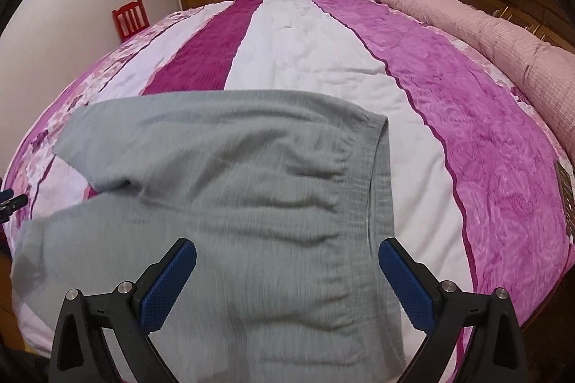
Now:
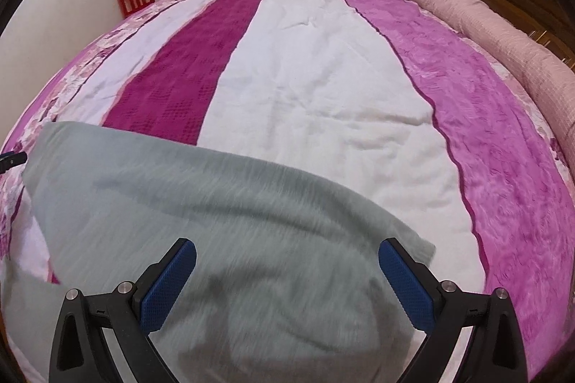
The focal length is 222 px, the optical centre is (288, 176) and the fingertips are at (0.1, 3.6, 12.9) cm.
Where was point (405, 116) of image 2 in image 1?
[364, 69]
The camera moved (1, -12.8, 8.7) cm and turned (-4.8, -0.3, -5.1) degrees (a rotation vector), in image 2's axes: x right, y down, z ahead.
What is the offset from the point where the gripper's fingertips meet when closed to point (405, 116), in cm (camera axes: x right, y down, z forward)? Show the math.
Same point in image 1: (364, 69)
Lens distortion: too large to triangulate
Depth by eye: about 23.0 cm
Right of the camera: about 13.9 cm
Down from the camera: about -7.1 cm
From the fingertips = (right, down, depth) - fingertips = (13.9, -7.1, 23.0) - (0.1, 3.6, 12.9) = (13.8, -10.7, 10.1) cm
Would the fingertips close on that exact spot? no
